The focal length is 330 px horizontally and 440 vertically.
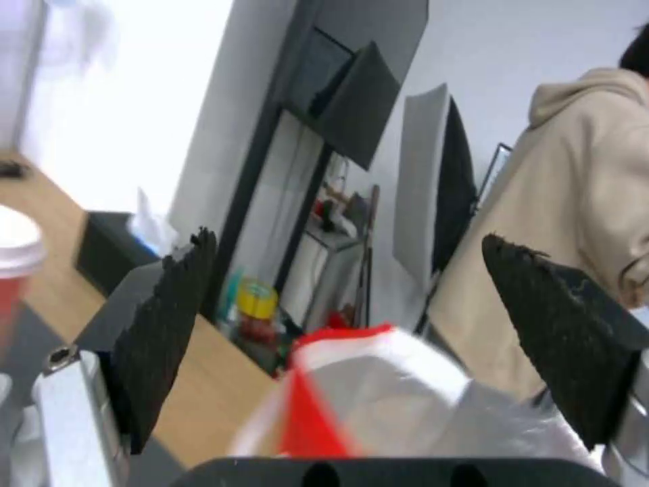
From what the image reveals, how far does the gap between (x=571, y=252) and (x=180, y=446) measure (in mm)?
892

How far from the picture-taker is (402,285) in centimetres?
267.8

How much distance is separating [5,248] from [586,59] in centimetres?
291.8

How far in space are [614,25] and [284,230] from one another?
2426 millimetres

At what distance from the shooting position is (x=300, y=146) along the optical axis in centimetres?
118.3

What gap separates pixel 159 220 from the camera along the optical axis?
63.6cm

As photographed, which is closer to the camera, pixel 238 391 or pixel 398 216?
pixel 238 391

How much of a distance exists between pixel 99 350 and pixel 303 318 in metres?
1.731

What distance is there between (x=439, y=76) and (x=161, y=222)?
7.759 feet

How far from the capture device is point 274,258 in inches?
52.81

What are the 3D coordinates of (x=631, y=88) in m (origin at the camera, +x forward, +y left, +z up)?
(0.754, -0.710, 0.270)

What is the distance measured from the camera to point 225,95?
0.790 m

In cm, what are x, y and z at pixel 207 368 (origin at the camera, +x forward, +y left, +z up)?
(64.9, 23.4, -18.7)

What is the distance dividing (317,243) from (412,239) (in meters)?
0.487

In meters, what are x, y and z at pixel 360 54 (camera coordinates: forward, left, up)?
(0.929, -0.101, 0.403)

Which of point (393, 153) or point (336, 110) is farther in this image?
point (393, 153)

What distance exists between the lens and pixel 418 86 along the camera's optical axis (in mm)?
2522

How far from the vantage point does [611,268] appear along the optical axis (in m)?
0.707

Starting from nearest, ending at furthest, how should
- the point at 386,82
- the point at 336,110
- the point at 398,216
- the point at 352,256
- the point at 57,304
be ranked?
the point at 57,304, the point at 336,110, the point at 386,82, the point at 398,216, the point at 352,256

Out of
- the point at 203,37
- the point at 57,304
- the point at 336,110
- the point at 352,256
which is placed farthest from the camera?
the point at 352,256

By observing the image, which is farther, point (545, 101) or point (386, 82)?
point (386, 82)

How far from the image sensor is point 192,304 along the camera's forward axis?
0.107 metres

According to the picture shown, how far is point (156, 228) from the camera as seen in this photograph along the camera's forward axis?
62.9 cm
